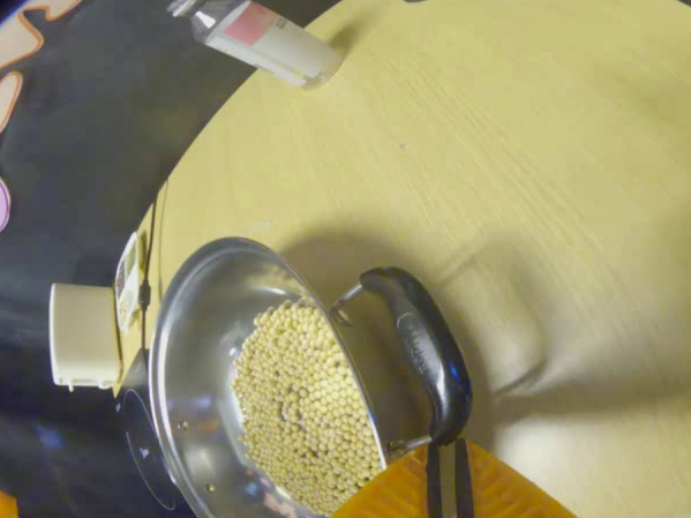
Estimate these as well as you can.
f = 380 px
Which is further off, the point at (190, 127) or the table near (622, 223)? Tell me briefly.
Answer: That would be the point at (190, 127).
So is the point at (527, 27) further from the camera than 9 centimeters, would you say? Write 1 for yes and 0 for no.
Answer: 1
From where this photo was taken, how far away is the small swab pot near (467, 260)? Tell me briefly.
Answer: The camera can't see the small swab pot from here.
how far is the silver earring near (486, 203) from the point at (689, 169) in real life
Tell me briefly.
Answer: This image doesn't seem to have a silver earring in it.
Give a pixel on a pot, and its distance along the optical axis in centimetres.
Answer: (264, 396), 28.7 centimeters
